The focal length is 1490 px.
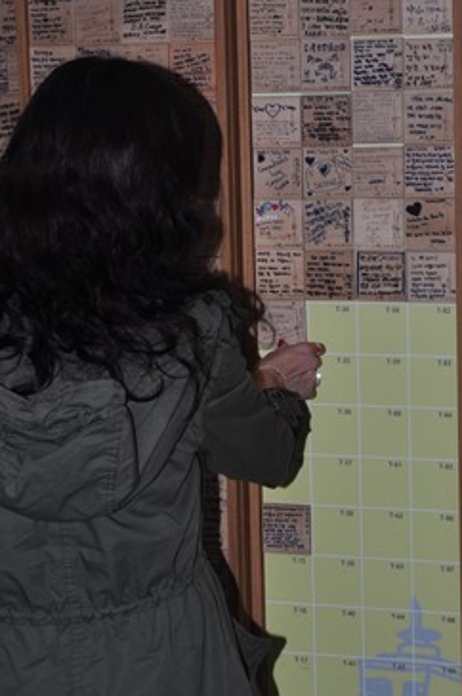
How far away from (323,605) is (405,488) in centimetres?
33

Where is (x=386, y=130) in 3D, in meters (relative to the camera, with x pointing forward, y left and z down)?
(3.01, -0.32, -0.44)

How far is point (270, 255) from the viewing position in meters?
3.14

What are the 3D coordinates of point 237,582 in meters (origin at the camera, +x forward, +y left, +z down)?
(3.24, -0.02, 0.50)

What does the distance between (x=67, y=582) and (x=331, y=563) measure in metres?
1.08

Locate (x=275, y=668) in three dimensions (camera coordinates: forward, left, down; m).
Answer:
(3.30, -0.10, 0.70)

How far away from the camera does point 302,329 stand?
3.16 metres

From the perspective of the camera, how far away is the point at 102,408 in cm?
213

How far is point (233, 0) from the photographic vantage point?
307 centimetres

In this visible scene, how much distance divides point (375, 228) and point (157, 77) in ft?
2.93

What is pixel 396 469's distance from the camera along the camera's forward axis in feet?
10.2

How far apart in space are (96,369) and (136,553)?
0.31 metres

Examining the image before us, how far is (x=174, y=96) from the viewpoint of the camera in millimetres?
2295

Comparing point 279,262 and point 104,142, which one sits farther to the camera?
point 279,262

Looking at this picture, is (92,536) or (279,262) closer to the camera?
(92,536)

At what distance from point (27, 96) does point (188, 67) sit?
0.37 meters

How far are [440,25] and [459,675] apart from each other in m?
1.35

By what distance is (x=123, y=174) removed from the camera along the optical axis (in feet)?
7.25

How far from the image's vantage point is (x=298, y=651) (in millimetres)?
3276

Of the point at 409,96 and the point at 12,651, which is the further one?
the point at 409,96

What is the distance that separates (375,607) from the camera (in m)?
3.20
